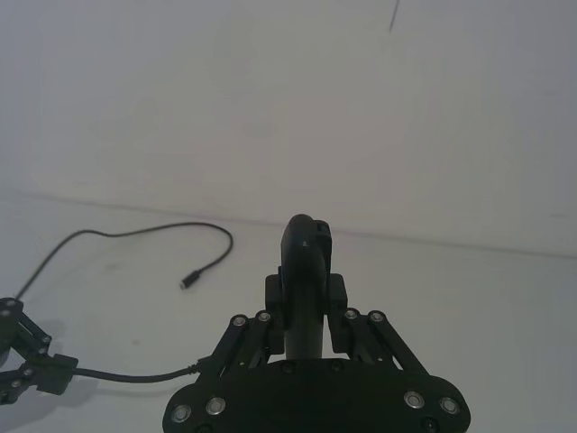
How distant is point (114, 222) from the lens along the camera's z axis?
20.81 inches

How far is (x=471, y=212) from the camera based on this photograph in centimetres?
48.8

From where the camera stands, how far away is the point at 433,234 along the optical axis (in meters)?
0.509

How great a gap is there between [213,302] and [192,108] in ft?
0.854

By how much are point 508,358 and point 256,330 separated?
31.6 cm

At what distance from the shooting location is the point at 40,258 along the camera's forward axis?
17.67 inches

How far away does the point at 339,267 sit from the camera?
1.487ft

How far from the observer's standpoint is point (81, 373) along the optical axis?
31.4 centimetres

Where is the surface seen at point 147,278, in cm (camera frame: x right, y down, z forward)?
(-17.2, 7.5, 42.6)

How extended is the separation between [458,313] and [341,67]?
31.5cm

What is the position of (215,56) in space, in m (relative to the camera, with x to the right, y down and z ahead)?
(-0.094, -0.200, 0.439)

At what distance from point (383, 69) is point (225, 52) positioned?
0.633ft

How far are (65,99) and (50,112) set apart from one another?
3.7 cm

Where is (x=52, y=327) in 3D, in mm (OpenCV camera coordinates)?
(-243, 114, 358)

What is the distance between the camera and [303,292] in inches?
5.89

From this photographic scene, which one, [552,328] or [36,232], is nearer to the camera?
[552,328]

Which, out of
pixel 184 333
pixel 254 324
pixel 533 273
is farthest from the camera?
pixel 533 273

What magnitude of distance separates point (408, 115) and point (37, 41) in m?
0.495

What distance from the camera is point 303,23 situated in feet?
1.326

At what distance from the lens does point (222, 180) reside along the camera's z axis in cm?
52.8

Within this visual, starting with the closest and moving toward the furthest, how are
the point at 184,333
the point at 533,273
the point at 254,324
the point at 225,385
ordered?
1. the point at 225,385
2. the point at 254,324
3. the point at 184,333
4. the point at 533,273

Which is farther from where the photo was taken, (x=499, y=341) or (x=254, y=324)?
(x=499, y=341)
